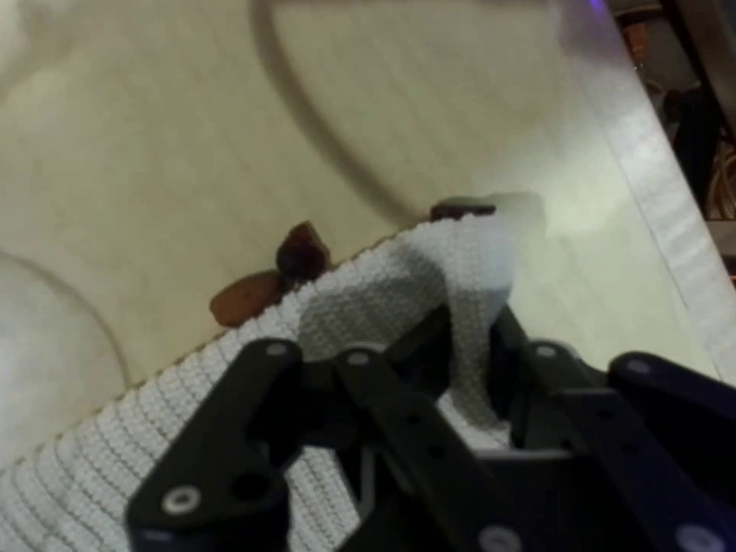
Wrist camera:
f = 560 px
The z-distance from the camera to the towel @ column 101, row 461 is 14.1 centimetres.
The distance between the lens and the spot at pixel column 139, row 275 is 15.7 centimetres.
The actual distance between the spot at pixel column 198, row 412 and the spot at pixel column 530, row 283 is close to 11.2 centimetres.
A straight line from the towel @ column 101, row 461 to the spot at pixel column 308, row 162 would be 9.6 centimetres long.
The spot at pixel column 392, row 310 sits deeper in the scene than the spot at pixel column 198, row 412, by 4.9 centimetres.
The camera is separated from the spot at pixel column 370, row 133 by 16.3 centimetres.
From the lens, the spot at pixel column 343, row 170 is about 16.3 centimetres away.
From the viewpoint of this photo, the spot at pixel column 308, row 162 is 16.1 centimetres away.
